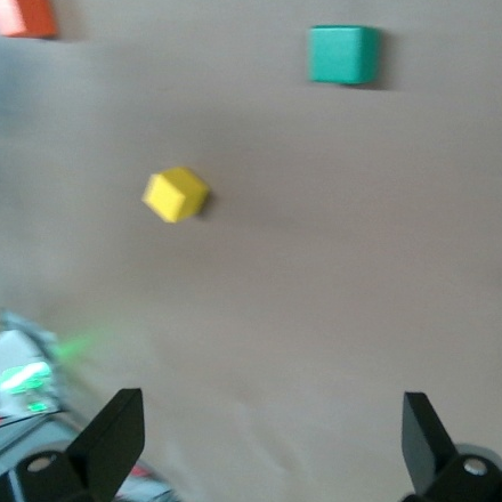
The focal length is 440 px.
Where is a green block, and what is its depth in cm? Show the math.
Position in the image: (343, 50)
Edge pixels: (344, 25), (344, 83)
Size in the image = 83 - 25 = 58 px
Physical size ≈ 4.9 cm
Distance = focal length × physical size / size in the image = 440 × 4.9 / 58 = 37.2 cm
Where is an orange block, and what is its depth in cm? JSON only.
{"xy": [22, 14], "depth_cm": 58.6}
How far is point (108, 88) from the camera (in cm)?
61.6
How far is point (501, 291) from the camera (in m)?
0.46
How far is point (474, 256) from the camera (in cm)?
45.9
